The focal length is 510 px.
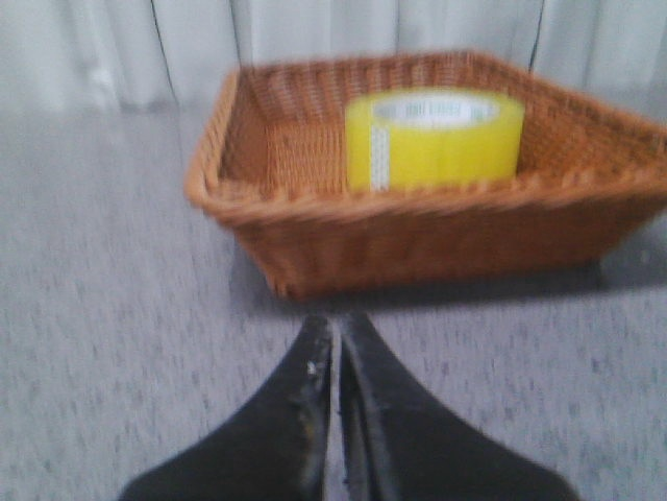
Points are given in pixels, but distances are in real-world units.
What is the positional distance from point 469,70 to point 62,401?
0.41m

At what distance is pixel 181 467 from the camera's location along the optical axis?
5.5 cm

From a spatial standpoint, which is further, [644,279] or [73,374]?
[644,279]

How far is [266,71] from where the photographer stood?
473mm

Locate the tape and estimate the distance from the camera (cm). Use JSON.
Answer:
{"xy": [435, 139], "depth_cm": 27.9}

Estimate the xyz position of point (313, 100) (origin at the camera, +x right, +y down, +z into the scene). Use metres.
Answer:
(-0.020, -0.121, 0.484)

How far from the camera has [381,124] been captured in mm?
291

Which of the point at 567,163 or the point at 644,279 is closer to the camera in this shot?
the point at 644,279

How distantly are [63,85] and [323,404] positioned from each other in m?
0.62

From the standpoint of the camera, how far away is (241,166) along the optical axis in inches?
11.98

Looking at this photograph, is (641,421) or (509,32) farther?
(509,32)

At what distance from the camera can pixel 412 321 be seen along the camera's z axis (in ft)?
0.77

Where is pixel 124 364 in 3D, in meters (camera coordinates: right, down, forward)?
(-0.088, 0.057, 0.217)

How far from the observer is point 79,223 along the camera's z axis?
0.34 meters

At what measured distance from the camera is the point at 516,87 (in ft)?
1.28

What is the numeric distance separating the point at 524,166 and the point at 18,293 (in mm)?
311

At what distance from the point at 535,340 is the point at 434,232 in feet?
0.21

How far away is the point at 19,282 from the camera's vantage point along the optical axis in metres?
0.28
